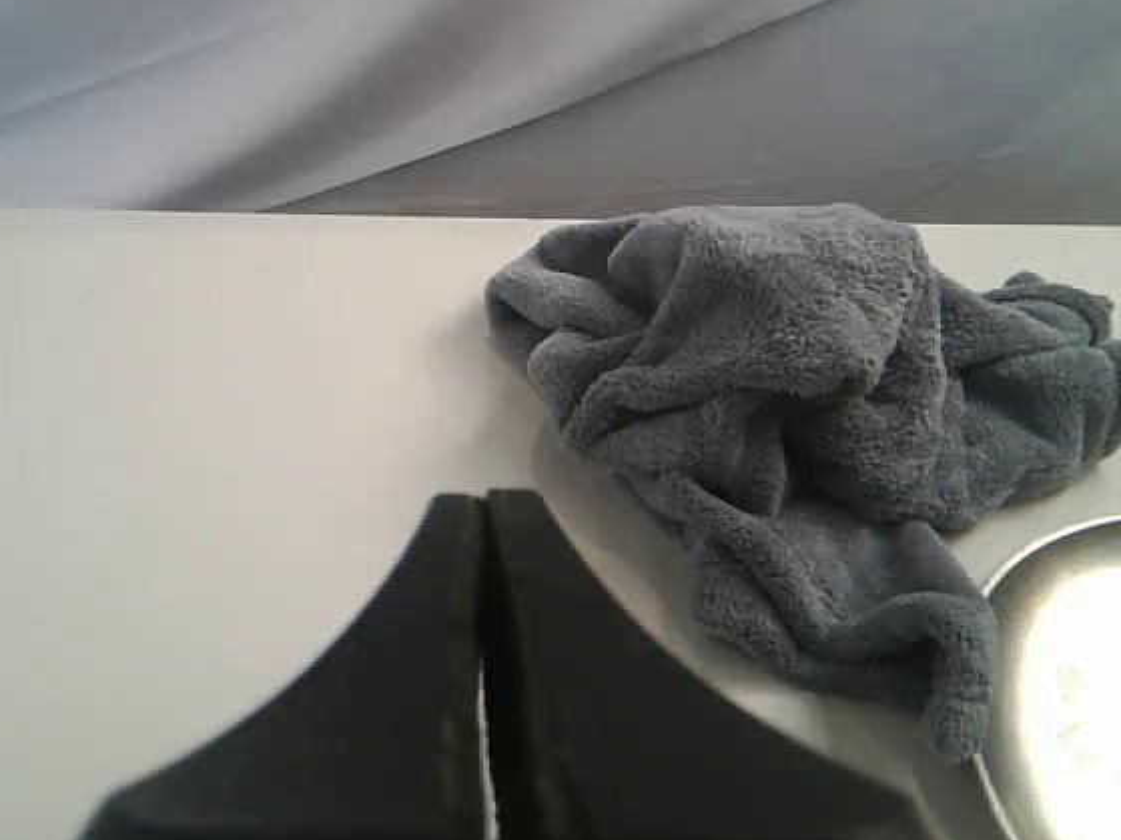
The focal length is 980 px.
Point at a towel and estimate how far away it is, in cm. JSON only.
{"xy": [799, 403], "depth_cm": 38.2}
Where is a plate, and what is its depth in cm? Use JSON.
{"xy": [1067, 706], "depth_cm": 32.4}
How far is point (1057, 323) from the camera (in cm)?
48.7
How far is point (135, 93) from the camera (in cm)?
108.5
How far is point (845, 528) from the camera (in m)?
0.385
